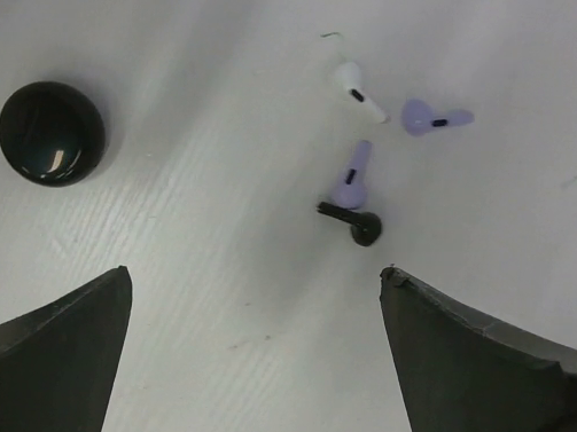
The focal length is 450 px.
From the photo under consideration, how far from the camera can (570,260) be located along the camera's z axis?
0.741ft

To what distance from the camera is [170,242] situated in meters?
0.225

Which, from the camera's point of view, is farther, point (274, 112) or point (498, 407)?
point (274, 112)

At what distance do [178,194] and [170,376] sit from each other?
0.099 m

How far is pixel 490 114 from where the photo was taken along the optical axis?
0.216m

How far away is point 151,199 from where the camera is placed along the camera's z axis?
222 millimetres

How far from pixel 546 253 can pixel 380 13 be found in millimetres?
141

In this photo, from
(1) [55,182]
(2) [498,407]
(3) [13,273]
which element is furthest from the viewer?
(3) [13,273]

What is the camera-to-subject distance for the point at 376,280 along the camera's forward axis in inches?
8.95

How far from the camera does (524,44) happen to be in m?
0.212

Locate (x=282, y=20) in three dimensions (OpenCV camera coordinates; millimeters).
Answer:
(-3, -91, 210)

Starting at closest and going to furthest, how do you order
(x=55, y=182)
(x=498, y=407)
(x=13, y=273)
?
(x=498, y=407) < (x=55, y=182) < (x=13, y=273)

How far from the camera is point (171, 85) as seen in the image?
0.214 m

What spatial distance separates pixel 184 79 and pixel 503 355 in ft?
0.603

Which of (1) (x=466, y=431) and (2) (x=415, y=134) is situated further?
(2) (x=415, y=134)

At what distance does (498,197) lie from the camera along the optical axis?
22.2 cm

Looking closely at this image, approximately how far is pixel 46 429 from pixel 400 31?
20.5 centimetres

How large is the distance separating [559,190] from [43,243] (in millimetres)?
259

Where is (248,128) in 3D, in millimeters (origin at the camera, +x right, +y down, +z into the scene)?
(-20, -42, 217)

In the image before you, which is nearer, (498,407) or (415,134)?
(498,407)

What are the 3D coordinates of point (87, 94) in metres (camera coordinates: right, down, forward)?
(-0.099, -0.060, 0.214)

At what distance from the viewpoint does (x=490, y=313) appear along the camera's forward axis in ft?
0.754

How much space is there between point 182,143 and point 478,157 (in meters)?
0.142
